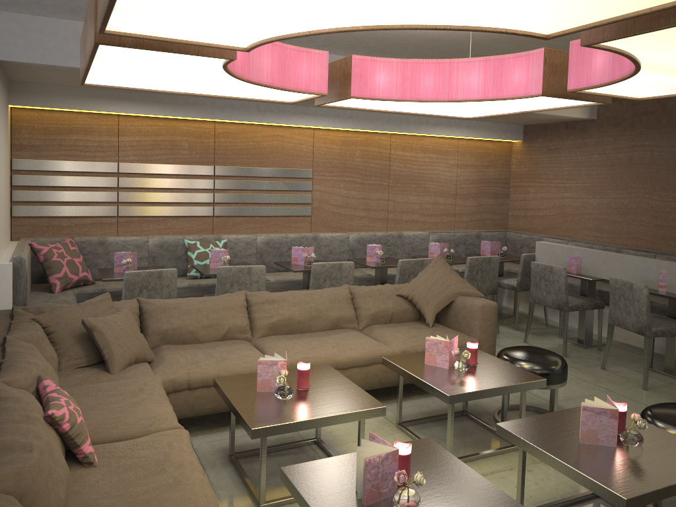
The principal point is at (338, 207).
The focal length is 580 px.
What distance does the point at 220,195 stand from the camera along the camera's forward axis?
587 cm

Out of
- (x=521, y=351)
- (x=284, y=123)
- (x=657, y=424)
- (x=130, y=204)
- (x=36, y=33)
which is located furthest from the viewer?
(x=284, y=123)

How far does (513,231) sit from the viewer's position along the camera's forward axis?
7273 millimetres

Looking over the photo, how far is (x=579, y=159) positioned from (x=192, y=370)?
5.05m

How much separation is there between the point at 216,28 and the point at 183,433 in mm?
1695

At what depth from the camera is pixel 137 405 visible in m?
2.70

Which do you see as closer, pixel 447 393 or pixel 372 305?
pixel 447 393

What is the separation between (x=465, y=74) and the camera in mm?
3064

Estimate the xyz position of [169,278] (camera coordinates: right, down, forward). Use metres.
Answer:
(-1.23, 0.52, 4.27)

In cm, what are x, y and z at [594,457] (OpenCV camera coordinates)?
(101, 98, 230)

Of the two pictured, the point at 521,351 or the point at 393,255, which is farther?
the point at 393,255

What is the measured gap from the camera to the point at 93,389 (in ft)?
9.39

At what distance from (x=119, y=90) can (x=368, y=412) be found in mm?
3850

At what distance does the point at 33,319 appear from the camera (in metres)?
3.14

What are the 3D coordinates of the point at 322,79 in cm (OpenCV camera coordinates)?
(-8, -66, 299)

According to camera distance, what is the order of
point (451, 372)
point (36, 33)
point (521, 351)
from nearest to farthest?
point (451, 372), point (521, 351), point (36, 33)

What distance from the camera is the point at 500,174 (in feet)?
24.5

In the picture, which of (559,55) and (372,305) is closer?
(559,55)

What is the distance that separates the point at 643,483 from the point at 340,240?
4.39 metres

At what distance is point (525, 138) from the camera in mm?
7308

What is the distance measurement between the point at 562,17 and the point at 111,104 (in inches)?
180

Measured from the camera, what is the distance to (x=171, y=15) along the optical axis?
1569 millimetres

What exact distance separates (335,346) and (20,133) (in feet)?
11.2
